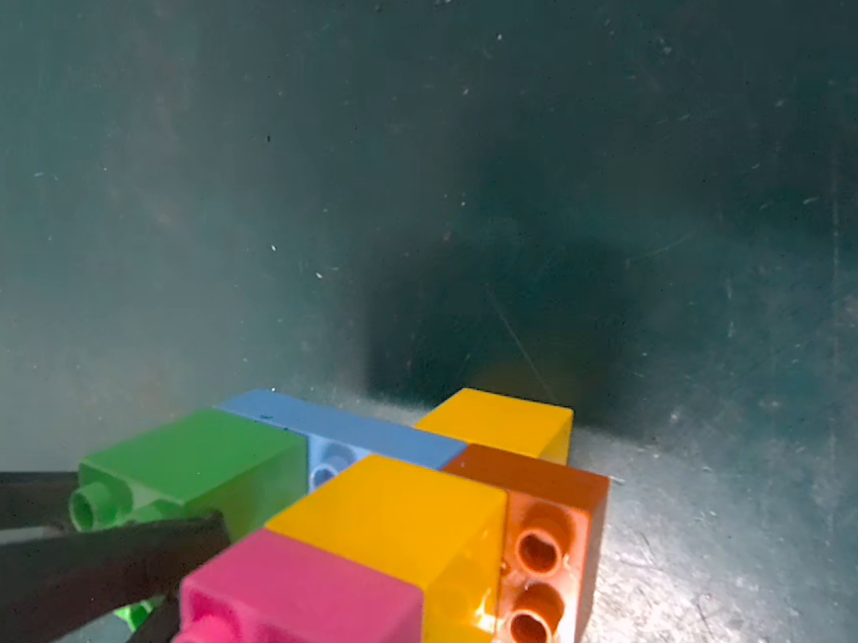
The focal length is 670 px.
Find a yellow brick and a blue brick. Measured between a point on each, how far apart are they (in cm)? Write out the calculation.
Yellow brick: at (490, 421), depth ≈ 16.0 cm
Blue brick: at (345, 437), depth ≈ 15.0 cm
Offset across the image ≈ 3.5 cm
Depth offset = 16.0 − 15.0 = 1.0 cm
Straight-line distance = √(offset across the image² + depth offset²) = √(3.5² + 1.0²) = 3.6 cm
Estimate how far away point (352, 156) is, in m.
0.197
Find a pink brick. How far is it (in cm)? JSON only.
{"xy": [299, 634], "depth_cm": 8.5}
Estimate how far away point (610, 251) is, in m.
0.168
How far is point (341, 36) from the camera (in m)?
0.193
